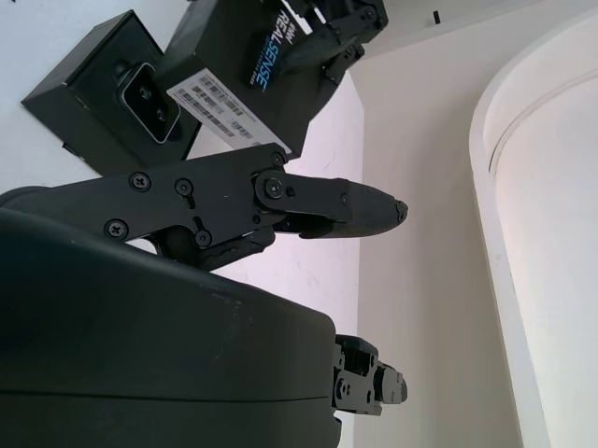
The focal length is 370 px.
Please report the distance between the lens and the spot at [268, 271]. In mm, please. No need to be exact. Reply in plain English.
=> Approximately 442 mm.
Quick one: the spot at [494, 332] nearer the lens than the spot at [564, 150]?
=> yes
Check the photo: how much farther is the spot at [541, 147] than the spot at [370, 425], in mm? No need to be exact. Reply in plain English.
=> Close to 117 mm.
